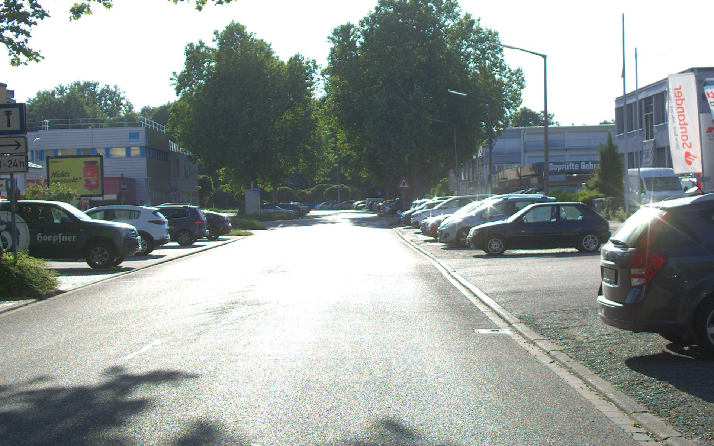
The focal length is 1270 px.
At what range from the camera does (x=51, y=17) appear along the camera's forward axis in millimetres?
25273

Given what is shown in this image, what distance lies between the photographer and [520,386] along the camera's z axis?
11.3 metres

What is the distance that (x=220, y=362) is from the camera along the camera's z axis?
41.7ft

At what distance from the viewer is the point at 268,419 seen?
9.27 metres

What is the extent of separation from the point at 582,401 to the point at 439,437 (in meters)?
2.14

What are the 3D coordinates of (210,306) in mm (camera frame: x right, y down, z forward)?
(-2264, 1381, 20020)

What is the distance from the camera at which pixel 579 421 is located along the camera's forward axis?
9280mm

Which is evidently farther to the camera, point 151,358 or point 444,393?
point 151,358

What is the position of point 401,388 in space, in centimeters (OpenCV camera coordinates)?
(40, 145, 1098)

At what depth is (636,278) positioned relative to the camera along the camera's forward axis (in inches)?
452

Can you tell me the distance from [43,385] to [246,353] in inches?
107

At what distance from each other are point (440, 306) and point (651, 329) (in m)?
8.73

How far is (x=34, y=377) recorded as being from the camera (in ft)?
39.6

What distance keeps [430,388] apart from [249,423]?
7.76ft

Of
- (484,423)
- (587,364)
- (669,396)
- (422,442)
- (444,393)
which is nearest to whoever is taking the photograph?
(422,442)

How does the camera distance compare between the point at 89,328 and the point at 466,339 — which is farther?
the point at 89,328

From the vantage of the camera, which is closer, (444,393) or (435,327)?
(444,393)

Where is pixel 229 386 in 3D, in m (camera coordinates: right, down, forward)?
(-1.09, 1.45, 11.10)

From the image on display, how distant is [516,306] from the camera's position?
19.3 metres

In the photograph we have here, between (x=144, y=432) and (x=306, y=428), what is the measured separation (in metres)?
1.12

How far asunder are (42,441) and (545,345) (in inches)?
286

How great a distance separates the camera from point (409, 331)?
644 inches

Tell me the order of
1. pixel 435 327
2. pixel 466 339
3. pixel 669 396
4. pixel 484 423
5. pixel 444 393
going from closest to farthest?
pixel 484 423
pixel 669 396
pixel 444 393
pixel 466 339
pixel 435 327
